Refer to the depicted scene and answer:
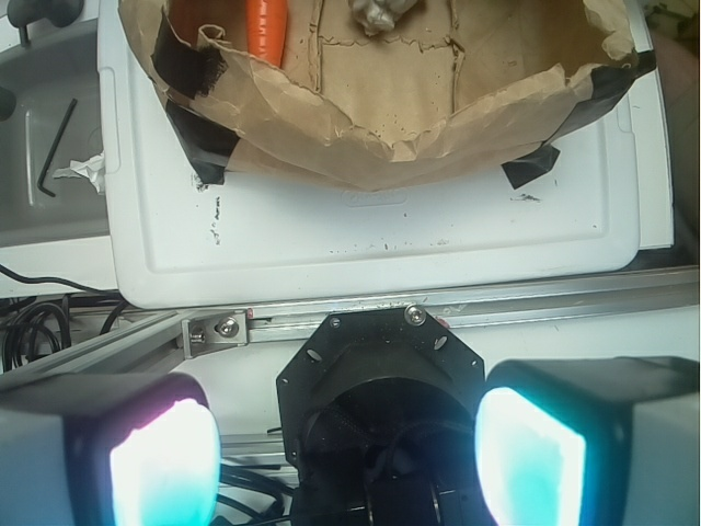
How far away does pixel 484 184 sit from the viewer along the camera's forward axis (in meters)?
0.271
